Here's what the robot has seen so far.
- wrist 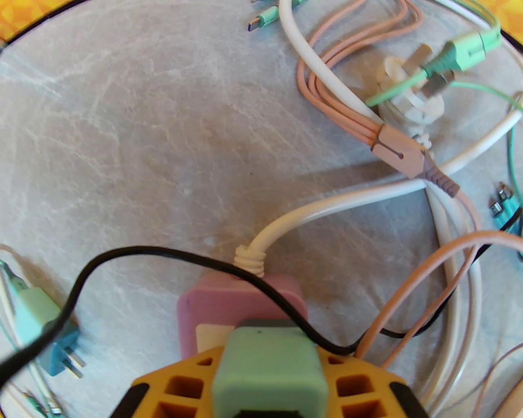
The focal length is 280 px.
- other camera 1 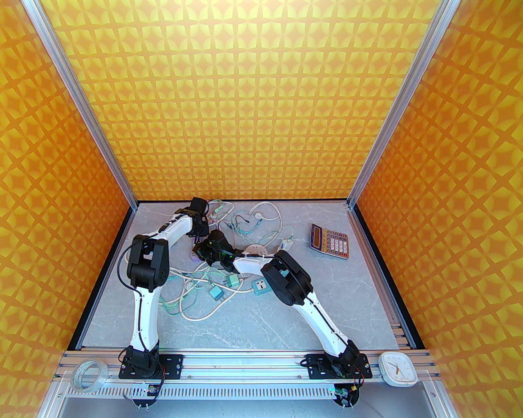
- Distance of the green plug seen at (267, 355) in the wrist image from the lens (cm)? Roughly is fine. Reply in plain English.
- Estimated at 7 cm.
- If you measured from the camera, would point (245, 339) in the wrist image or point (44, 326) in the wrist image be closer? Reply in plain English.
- Point (245, 339) in the wrist image sits closer.
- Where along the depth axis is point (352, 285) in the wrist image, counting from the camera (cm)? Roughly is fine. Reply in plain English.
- Maybe 12 cm.
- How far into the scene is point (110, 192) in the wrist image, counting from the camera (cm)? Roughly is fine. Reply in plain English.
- Looks like 13 cm.
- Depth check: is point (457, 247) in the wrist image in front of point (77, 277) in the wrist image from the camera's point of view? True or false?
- True.
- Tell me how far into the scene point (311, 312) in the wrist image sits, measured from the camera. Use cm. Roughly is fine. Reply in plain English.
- 12 cm from the camera.
